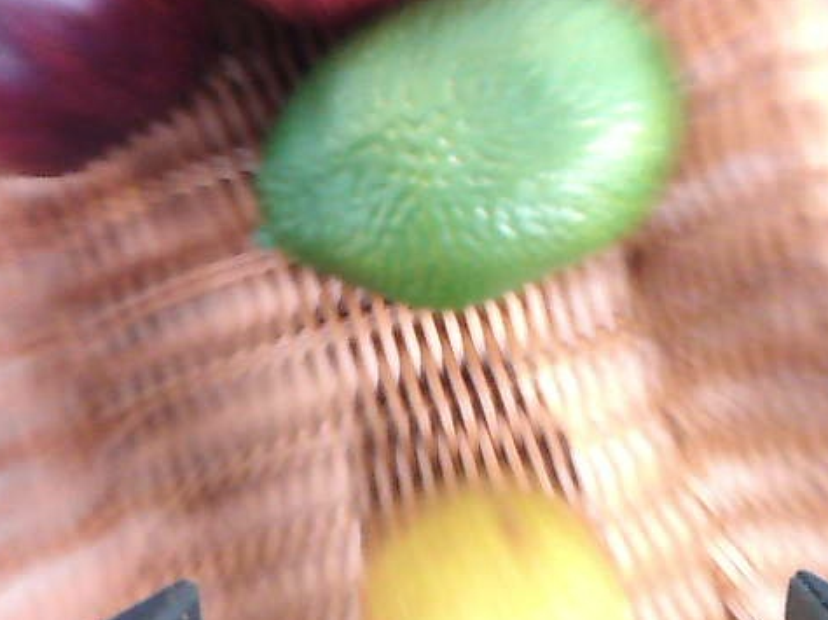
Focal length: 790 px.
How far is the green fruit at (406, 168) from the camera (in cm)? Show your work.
True span ≈ 8.6 cm
Endpoints: (261, 227), (668, 64)
Span in the image = √((668 − 261)² + (227 − 64)²) = 438 px
Depth = focal length × true span ÷ span in the image = 790 × 8.6 ÷ 438 = 15.5 cm
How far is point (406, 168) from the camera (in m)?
0.145
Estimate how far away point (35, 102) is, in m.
0.143
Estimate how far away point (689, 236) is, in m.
0.171
